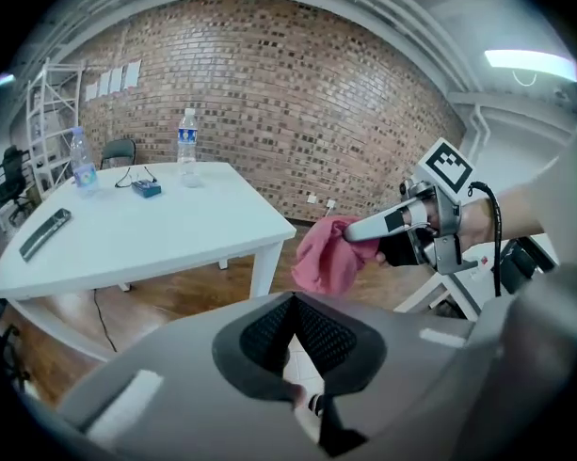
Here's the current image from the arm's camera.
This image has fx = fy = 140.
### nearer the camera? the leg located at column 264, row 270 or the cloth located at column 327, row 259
cloth

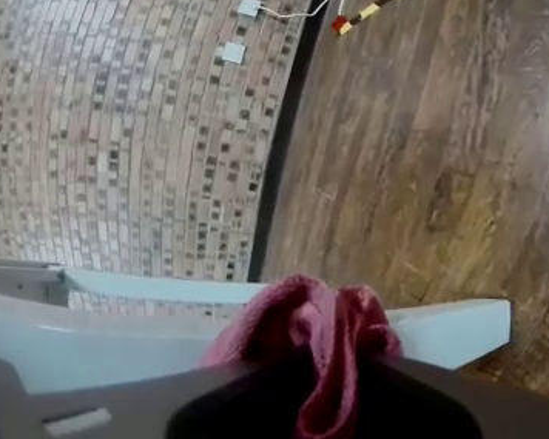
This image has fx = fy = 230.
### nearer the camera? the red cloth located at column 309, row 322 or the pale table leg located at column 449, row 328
red cloth

